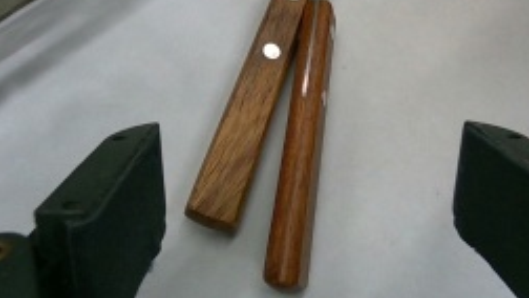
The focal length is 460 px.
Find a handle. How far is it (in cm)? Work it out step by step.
Location: (215, 208)
Endpoints: (230, 92), (274, 108)
Span in pixels = sqrt((274 - 230)^2 + (108 - 92)^2) = 47 px
True span ≈ 1.5 cm
Depth = focal length * true span / span in pixels = 460 * 1.5 / 47 = 14.7 cm
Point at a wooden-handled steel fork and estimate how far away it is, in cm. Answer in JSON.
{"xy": [299, 19], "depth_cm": 16.4}
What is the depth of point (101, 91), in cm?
15.4
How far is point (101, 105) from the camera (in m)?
0.151
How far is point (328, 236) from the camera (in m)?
0.146
